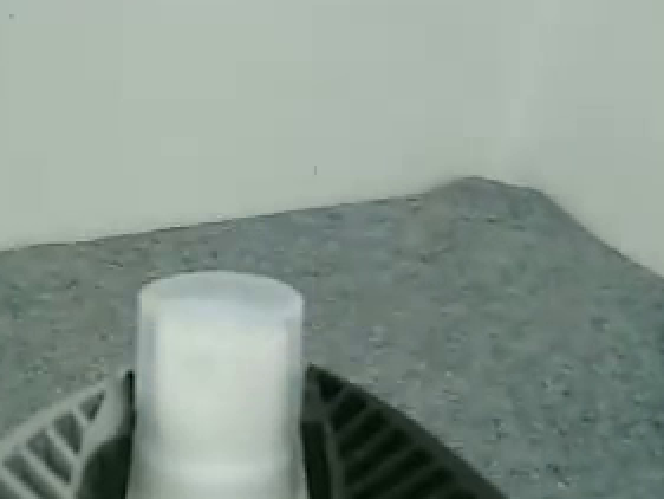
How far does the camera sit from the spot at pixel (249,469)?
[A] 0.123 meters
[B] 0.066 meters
A
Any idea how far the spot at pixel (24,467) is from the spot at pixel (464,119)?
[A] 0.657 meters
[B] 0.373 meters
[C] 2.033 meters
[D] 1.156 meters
A
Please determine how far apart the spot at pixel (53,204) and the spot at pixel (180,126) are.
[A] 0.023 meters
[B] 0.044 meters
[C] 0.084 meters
C
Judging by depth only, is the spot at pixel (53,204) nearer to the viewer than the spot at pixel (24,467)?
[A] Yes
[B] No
B
